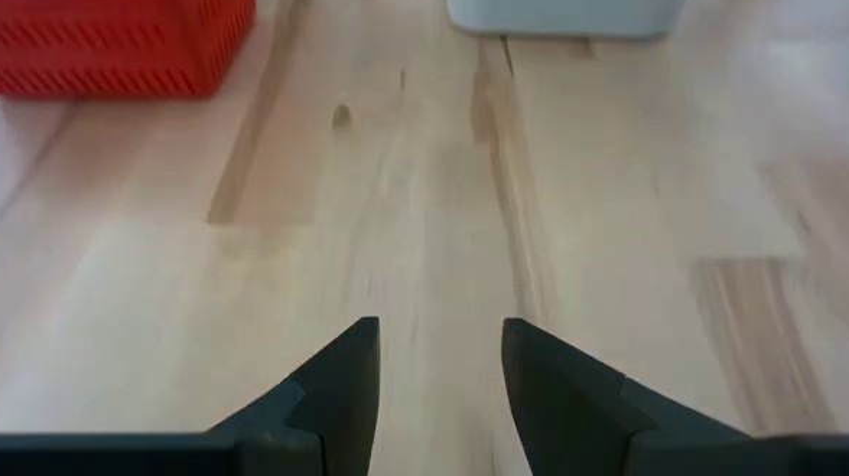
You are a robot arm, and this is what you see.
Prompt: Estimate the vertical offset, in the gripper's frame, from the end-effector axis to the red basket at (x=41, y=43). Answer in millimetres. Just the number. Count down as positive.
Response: -75

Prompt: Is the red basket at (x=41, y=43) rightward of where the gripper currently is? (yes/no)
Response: No

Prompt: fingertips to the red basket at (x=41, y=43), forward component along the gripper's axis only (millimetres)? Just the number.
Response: 143

